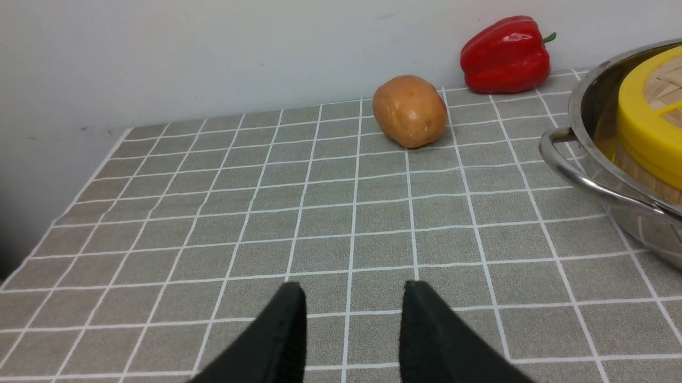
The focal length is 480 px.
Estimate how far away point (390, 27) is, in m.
0.534
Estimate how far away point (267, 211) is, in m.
0.423
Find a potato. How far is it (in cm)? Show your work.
Pixel: (409, 110)
Edges: (393, 78), (426, 144)
Size in pixels = sqrt((426 - 393)**2 + (144 - 78)**2) = 74 px
Physical size ~ 7.4 cm
Distance from the camera = focal length * physical size / size in pixels = 480 * 7.4 / 74 = 48.0 cm
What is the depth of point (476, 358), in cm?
8.1
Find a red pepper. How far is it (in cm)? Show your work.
Pixel: (505, 53)
Edges: (494, 23), (513, 93)
Size in pixels = sqrt((513 - 494)**2 + (93 - 23)**2) = 73 px
Physical size ~ 7.6 cm
Distance from the camera = focal length * physical size / size in pixels = 480 * 7.6 / 73 = 50.0 cm
